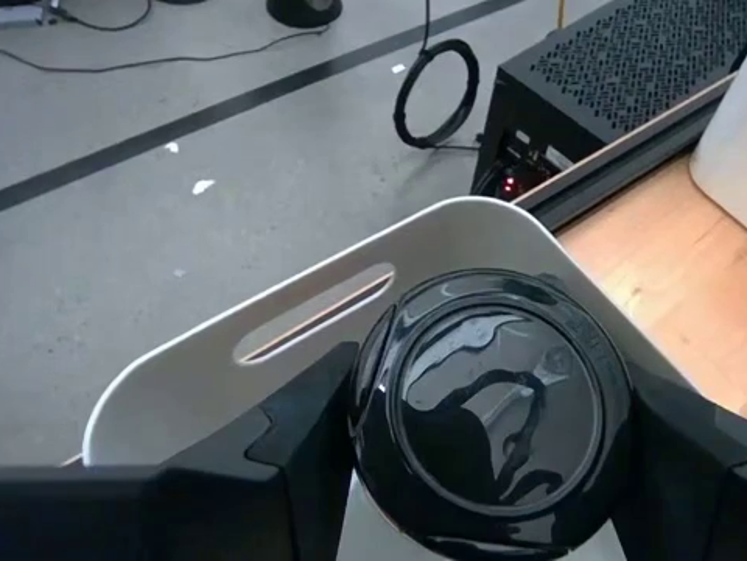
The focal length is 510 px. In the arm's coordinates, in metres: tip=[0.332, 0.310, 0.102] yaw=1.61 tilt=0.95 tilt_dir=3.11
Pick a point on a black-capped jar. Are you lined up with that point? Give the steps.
Black-capped jar: pixel (489, 409)
Spot straight below the gripper: (465, 373)
Gap right in the image: about -0.001 m
Gap up in the image: about -0.017 m
Image right, in the arm's axes = (cos(yaw), sin(yaw)) = (cos(1.61), sin(1.61)) = (-0.039, 0.999)
Image up, in the arm's axes = (-sin(yaw), cos(yaw)) = (-0.999, -0.039)
Move = gap right * image right + gap up * image up = -0.001 * (-0.039, 0.999) + (-0.017) * (-0.999, -0.039) = (0.017, 0.000) m
New position = tip + move = (0.332, 0.310) + (0.017, 0.000) = (0.349, 0.310) m
Length of the move = sqrt(0.017^2 + 0.000^2) = 0.017 m
Lined up (within 0.02 m)? 0.017 < 0.02, so yes
